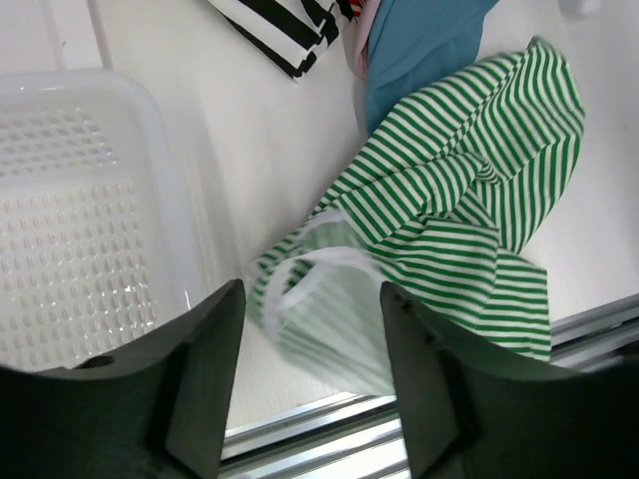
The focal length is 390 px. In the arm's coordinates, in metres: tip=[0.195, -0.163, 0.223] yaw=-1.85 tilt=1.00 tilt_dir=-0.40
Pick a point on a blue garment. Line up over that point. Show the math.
Blue garment: at (422, 40)
Spot straight below the gripper: (273, 291)
Error right in the image ≈ 0.126 m
Error up in the image ≈ 0.231 m
Image right, in the arm's axes = (cos(yaw), sin(yaw)) = (cos(-1.85), sin(-1.85)) = (-0.276, -0.961)
Image up, in the arm's axes = (-sin(yaw), cos(yaw)) = (0.961, -0.276)
Move = error right · image right + error up · image up = 0.126 · (-0.276, -0.961) + 0.231 · (0.961, -0.276) = (0.187, -0.185) m
Goal = tip + move = (0.195, -0.163) + (0.187, -0.185) = (0.382, -0.348) m
Length of the move = √(0.187² + (-0.185)²) = 0.263 m
Lined up before the move (within 0.02 m)? 0.263 ≥ 0.02, so no
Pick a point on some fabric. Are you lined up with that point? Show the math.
Fabric: at (292, 30)
Spot straight below the gripper: (273, 291)
Error right in the image ≈ 0.007 m
Error up in the image ≈ 0.233 m
Image right, in the arm's axes = (cos(yaw), sin(yaw)) = (cos(-1.85), sin(-1.85)) = (-0.276, -0.961)
Image up, in the arm's axes = (-sin(yaw), cos(yaw)) = (0.961, -0.276)
Move = error right · image right + error up · image up = 0.007 · (-0.276, -0.961) + 0.233 · (0.961, -0.276) = (0.222, -0.071) m
Goal = tip + move = (0.195, -0.163) + (0.222, -0.071) = (0.417, -0.234) m
Length of the move = √(0.222² + (-0.071)²) = 0.233 m
Lined up (within 0.02 m)? 0.233 ≥ 0.02, so no
